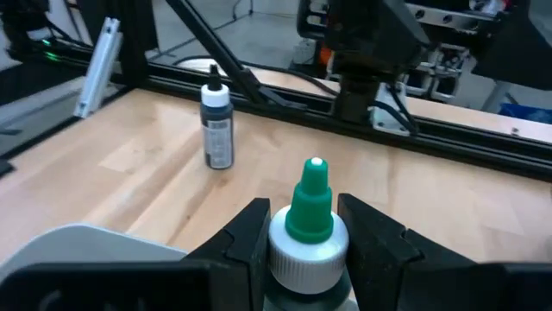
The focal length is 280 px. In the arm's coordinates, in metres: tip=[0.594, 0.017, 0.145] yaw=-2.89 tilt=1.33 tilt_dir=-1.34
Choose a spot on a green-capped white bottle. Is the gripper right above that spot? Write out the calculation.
Green-capped white bottle: at (310, 221)
Going straight down, the gripper lands: below the image
Error right in the image ~ -0.002 m
Error up in the image ~ -0.023 m, after correcting for the viewing angle (in raw pixels, the point is above the landing spot)
Image right, in the arm's axes = (cos(yaw), sin(yaw)) = (cos(-2.89), sin(-2.89)) = (-0.969, -0.249)
Image up, in the arm's axes = (-sin(yaw), cos(yaw)) = (0.249, -0.969)
Move = error right * image right + error up * image up = -0.002 * (-0.969, -0.249) + (-0.023) * (0.249, -0.969) = (-0.004, 0.023) m
Target = tip + move = (0.594, 0.017) + (-0.004, 0.023) = (0.590, 0.040) m
Length of the move = sqrt((-0.004)**2 + 0.023**2) = 0.023 m
Lined up (within 0.02 m)? 0.023 >= 0.02, so no
